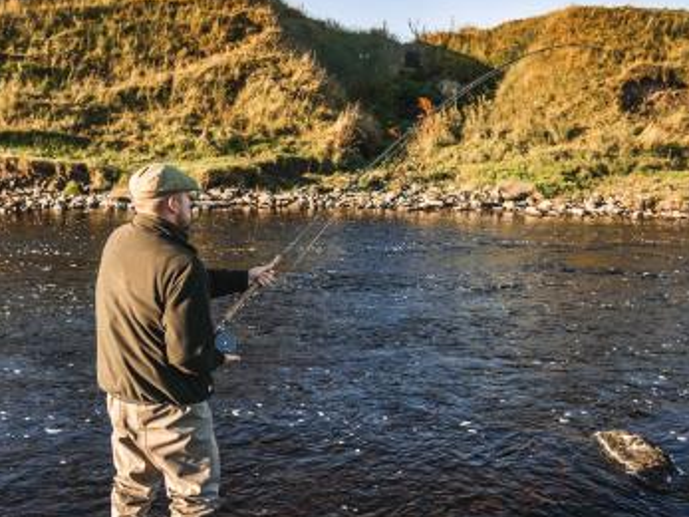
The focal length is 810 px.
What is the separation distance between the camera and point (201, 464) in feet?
15.8

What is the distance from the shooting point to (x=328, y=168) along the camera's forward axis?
108 ft

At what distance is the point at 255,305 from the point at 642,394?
22.0 ft

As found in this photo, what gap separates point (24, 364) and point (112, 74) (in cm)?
3188

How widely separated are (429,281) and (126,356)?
36.4ft

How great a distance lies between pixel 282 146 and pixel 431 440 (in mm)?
27274

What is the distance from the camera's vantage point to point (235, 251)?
18.5 metres

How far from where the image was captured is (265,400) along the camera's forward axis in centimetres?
871

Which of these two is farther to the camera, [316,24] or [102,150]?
[316,24]

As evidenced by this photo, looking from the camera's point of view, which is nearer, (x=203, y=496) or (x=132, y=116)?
(x=203, y=496)

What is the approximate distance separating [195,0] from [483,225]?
28.3 m

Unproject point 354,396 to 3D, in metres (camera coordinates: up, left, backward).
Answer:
(-1.52, -0.11, -8.86)

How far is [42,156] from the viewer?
3110 cm

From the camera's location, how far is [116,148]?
32886mm

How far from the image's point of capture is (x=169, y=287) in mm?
4572

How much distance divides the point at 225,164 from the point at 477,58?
75.7 feet

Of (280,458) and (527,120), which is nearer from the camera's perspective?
(280,458)

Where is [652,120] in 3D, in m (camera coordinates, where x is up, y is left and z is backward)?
(6.35, -14.15, -37.18)

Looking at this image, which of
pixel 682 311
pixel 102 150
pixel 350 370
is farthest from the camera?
pixel 102 150

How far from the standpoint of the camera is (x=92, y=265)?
1661 centimetres

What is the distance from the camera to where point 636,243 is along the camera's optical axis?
20113 millimetres

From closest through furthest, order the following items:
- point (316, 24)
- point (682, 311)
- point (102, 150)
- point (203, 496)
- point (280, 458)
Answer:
1. point (203, 496)
2. point (280, 458)
3. point (682, 311)
4. point (102, 150)
5. point (316, 24)

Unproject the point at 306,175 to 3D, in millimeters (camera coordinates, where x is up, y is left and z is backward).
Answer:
(3256, 1494, -31774)
